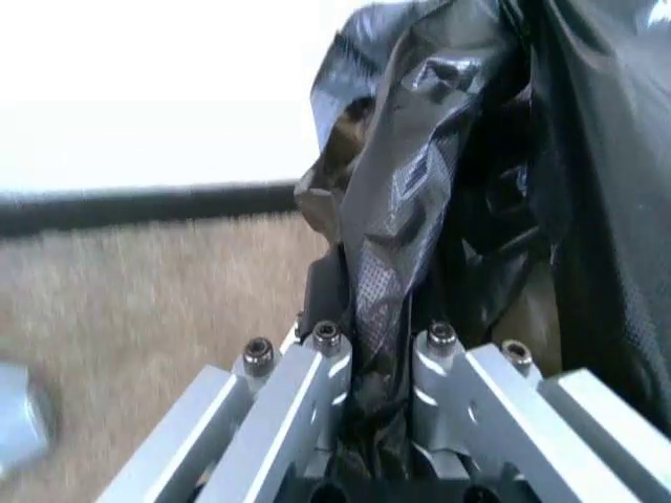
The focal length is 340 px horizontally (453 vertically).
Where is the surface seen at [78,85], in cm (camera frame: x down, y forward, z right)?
(-12.4, 33.1, -25.3)

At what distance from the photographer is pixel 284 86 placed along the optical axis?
395 millimetres

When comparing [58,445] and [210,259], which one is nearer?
[58,445]

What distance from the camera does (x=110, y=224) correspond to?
452 mm

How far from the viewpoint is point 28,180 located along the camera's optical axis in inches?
15.12

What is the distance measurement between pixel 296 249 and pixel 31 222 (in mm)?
335

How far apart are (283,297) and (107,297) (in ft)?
0.72

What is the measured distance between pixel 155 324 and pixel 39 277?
0.14 meters

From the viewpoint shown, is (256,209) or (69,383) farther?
(256,209)

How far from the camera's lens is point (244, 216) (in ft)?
1.68

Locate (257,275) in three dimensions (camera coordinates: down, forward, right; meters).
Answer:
(0.024, 0.483, -0.108)

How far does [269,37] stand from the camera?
0.35 metres

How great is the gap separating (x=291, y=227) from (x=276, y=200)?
4.1 centimetres

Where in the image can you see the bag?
(419, 209)

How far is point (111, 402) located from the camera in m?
0.37

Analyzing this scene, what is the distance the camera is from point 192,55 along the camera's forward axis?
343 mm

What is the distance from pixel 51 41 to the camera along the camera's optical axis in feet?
0.99
